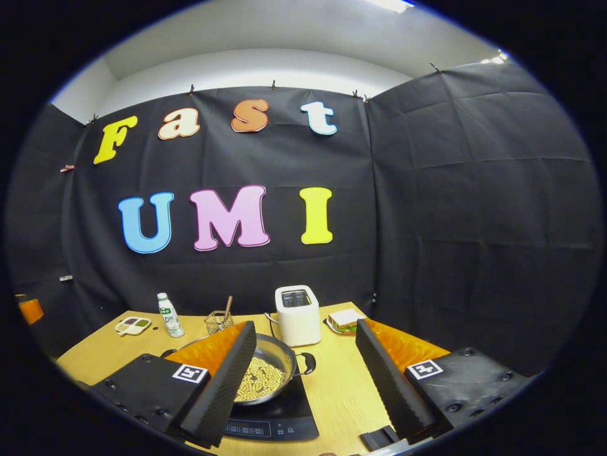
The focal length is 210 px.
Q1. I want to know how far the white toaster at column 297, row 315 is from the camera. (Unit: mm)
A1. 520

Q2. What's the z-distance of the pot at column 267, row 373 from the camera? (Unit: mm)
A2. 347

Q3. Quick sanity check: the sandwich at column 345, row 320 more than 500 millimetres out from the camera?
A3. yes

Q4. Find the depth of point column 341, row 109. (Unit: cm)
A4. 114.4

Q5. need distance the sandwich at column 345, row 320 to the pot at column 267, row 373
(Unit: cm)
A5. 33.7

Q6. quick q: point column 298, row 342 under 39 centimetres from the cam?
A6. no

